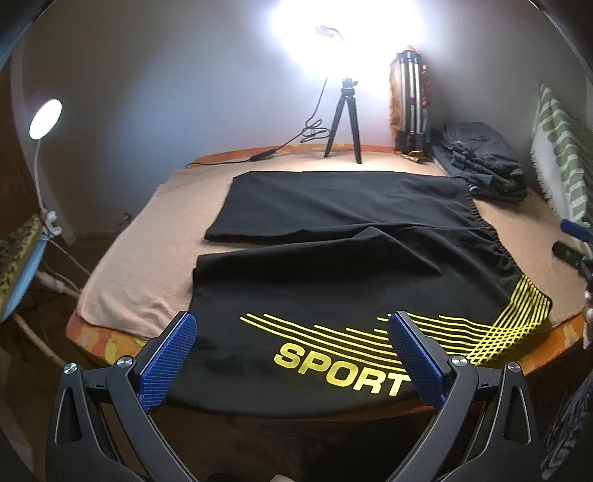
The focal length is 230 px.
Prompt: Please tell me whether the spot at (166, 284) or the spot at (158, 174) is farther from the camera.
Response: the spot at (158, 174)

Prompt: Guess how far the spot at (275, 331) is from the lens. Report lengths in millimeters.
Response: 192 mm

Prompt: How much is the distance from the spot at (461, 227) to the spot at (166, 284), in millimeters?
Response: 410 mm

